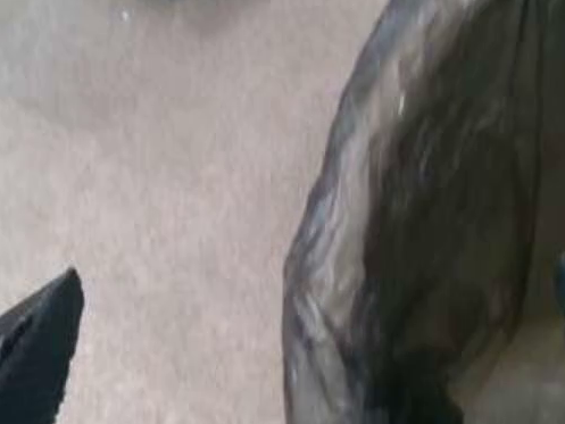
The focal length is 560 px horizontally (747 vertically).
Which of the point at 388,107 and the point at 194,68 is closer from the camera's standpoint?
the point at 388,107

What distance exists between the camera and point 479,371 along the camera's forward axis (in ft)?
1.12

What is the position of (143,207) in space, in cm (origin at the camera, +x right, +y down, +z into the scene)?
(-11.5, -0.2, 45.6)

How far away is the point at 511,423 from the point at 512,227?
147 millimetres

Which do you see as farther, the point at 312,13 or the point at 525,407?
the point at 312,13

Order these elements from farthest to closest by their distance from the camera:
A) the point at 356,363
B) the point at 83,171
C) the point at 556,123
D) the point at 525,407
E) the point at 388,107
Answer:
1. the point at 83,171
2. the point at 525,407
3. the point at 556,123
4. the point at 388,107
5. the point at 356,363

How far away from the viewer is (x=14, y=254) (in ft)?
1.48

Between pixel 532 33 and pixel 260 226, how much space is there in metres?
0.28

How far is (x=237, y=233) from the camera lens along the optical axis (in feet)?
1.43

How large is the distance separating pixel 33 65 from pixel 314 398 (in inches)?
20.79

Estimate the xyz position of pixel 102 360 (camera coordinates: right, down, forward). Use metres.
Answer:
(-0.133, 0.083, 0.401)

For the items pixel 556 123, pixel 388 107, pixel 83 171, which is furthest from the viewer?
pixel 83 171

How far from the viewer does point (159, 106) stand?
1.647ft

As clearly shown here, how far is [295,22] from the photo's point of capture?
531 mm

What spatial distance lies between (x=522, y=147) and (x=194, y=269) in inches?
10.61

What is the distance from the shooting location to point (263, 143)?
0.47 metres

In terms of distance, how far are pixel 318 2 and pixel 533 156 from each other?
350 millimetres

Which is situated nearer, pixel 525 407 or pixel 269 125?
pixel 525 407

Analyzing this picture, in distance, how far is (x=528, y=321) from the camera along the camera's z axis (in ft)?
1.05

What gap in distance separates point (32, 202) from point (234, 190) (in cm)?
17.8

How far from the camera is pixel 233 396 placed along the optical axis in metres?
0.38

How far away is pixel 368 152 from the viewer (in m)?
0.13

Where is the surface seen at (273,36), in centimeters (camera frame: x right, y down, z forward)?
(-0.9, -12.2, 52.7)
